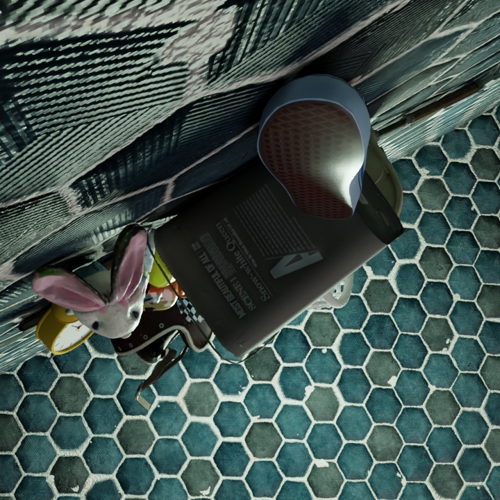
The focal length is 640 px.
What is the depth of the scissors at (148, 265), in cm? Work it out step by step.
Edges: (147, 229), (144, 294)
Physical size parallel to the image plane ≈ 8.7 cm
Size in the image = √((147 - 144)² + (294 - 229)²) = 65 px
Depth = focal length · physical size / size in the image = 640 · 8.7 / 65 = 85.7 cm
